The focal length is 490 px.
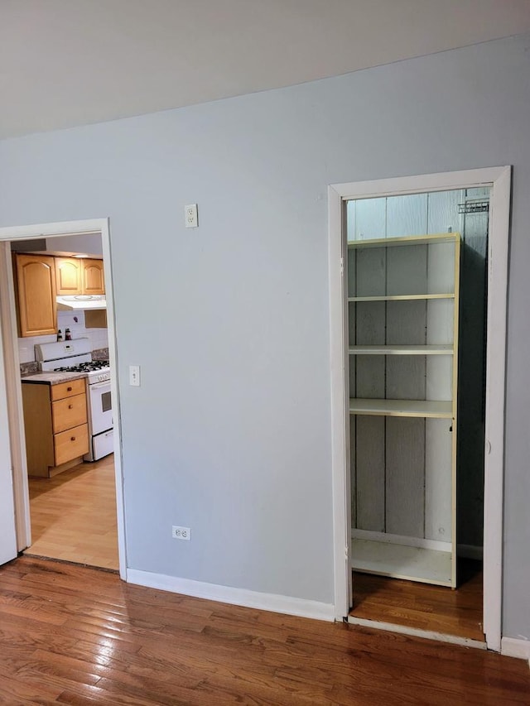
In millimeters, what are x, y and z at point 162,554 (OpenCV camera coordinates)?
(-594, 1168, 2854)

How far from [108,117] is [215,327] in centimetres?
128

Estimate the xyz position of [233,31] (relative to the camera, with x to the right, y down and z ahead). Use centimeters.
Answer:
(-12, -119, 183)

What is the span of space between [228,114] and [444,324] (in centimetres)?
169

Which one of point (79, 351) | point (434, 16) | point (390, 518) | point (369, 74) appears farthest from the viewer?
point (79, 351)

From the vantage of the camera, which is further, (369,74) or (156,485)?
(156,485)

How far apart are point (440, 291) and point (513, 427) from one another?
106 centimetres

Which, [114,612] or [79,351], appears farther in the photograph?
[79,351]

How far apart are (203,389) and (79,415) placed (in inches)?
106

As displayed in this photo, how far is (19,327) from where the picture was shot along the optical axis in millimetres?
4551

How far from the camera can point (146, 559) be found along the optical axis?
9.52ft

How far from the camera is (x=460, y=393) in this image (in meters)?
3.02

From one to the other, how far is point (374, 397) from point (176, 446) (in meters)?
1.29

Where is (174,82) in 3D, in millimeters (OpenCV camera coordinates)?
(-415, -1239, 2250)

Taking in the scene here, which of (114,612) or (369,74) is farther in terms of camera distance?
(114,612)

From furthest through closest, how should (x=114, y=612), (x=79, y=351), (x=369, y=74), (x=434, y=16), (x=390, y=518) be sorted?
1. (x=79, y=351)
2. (x=390, y=518)
3. (x=114, y=612)
4. (x=369, y=74)
5. (x=434, y=16)

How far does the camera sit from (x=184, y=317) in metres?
2.68

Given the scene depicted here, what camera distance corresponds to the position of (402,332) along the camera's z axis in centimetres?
305

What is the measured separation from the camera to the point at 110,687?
2.12 m

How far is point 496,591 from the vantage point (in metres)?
2.21

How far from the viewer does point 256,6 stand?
1.67 m

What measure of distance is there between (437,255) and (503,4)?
1379 mm

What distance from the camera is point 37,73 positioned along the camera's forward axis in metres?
2.11
